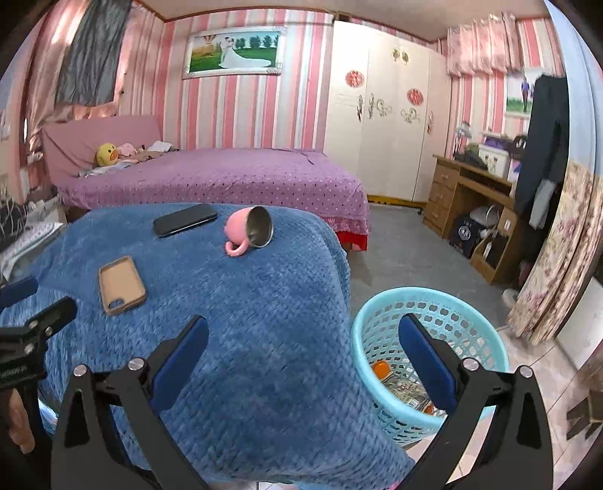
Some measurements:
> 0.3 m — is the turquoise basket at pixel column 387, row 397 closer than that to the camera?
Yes.
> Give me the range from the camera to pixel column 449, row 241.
About 1.793 m.
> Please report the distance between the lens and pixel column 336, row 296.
About 0.342 m.
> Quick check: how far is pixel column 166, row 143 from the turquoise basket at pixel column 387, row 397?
About 3.314 m.
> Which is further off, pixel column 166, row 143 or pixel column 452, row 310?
Pixel column 166, row 143.
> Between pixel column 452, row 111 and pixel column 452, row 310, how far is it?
About 3.028 m.
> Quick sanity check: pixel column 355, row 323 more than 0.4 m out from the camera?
No.
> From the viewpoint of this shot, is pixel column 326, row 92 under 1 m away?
No.
